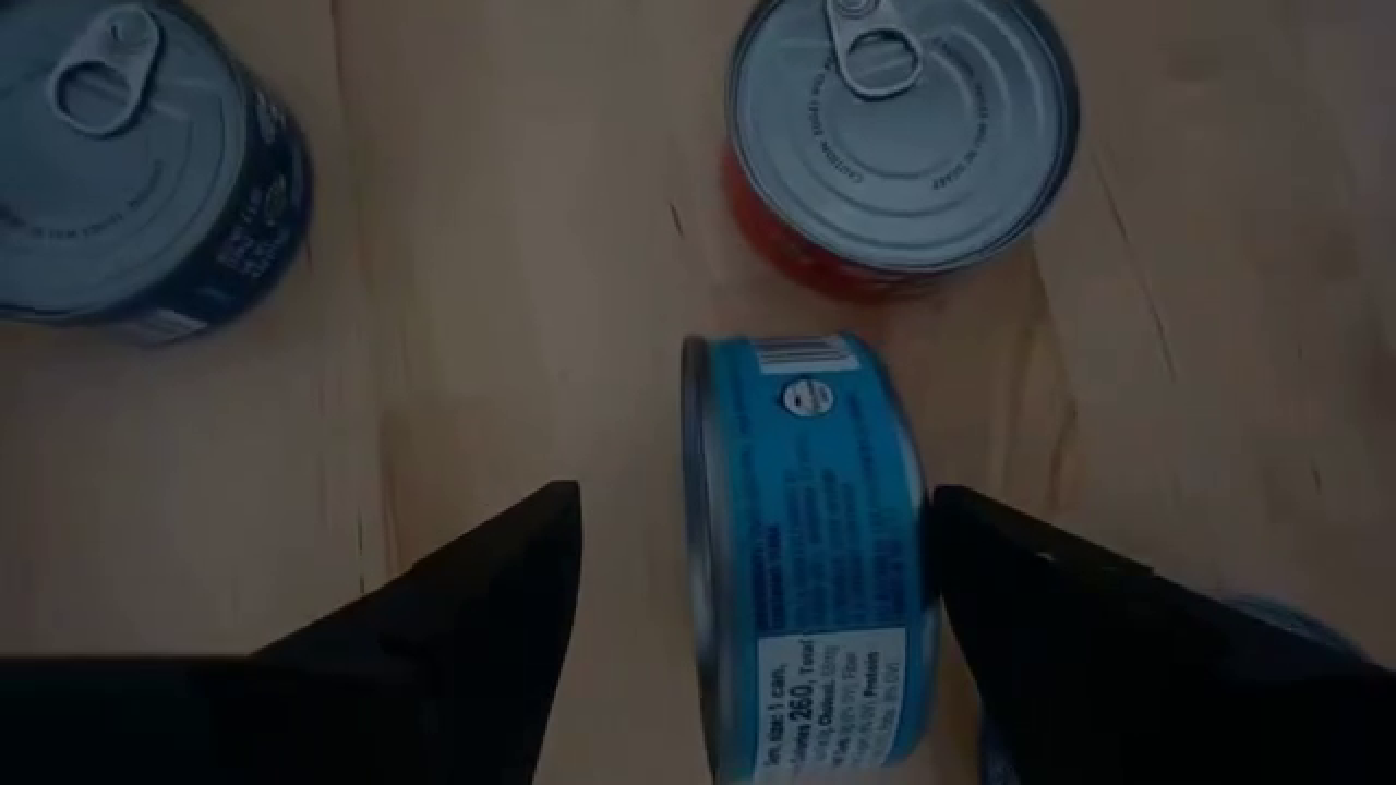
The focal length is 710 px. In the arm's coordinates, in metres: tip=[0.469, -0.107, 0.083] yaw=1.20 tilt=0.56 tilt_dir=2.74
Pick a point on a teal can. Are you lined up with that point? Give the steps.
Teal can: pixel (812, 548)
Where the gripper would land: (767, 521)
Gap right in the picture ≈ 0.007 m
Gap up in the picture ≈ -0.004 m
Picture right, in the arm's axes = (cos(yaw), sin(yaw)) = (cos(1.20), sin(1.20)) = (0.362, 0.932)
Picture up, in the arm's axes = (-sin(yaw), cos(yaw)) = (-0.932, 0.362)
Move = gap right · picture right + gap up · picture up = 0.007 · (0.362, 0.932) + (-0.004) · (-0.932, 0.362) = (0.006, 0.005) m
New position = tip + move = (0.469, -0.107) + (0.006, 0.005) = (0.475, -0.102) m
Distance to move = √(0.006² + 0.005²) = 0.008 m
Lined up (within 0.02 m)? 0.008 < 0.02, so yes
